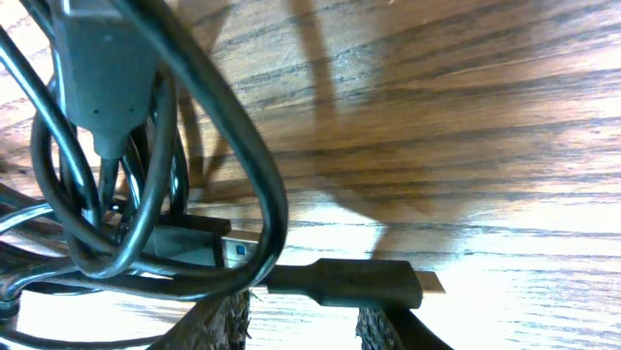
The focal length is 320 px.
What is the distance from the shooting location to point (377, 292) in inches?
2.84

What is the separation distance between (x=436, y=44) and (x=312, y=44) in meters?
0.025

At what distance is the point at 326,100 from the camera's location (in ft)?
0.241

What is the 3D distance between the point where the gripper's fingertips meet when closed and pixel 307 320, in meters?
0.026

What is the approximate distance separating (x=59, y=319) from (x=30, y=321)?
0.026 meters

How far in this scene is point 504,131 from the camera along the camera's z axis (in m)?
0.067

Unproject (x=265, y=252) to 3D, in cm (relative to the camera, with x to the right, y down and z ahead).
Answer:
(-0.8, 1.6, 6.2)

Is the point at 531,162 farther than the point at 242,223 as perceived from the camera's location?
No

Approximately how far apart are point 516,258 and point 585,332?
0.032 metres

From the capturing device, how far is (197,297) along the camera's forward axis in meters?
0.071

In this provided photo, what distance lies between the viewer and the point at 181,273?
0.075 metres

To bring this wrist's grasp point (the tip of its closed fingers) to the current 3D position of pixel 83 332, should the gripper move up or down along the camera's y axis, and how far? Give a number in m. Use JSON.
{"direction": "down", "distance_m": 0.050}

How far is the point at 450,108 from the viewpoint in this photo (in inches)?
2.66

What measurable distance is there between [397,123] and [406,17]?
0.072 feet

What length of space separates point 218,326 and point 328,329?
6.1cm

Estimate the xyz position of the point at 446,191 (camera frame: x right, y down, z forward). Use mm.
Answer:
(34, 4, 77)

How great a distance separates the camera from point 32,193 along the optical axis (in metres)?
0.118

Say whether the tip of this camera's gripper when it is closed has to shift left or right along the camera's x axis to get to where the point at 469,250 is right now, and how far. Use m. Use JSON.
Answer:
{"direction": "right", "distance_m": 0.043}

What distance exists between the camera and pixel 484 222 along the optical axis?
7.8 centimetres

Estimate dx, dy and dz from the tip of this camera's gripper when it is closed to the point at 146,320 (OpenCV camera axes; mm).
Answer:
(-74, 32, 48)

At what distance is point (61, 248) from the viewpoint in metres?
0.131

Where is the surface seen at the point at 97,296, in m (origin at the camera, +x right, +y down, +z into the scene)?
(-0.096, 0.056, 0.143)

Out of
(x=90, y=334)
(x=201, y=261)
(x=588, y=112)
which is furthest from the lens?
(x=90, y=334)

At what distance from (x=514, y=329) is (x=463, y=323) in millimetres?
14

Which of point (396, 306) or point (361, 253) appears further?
point (361, 253)

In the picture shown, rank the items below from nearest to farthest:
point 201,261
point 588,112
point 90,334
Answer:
point 588,112 < point 201,261 < point 90,334

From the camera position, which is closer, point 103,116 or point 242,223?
point 103,116
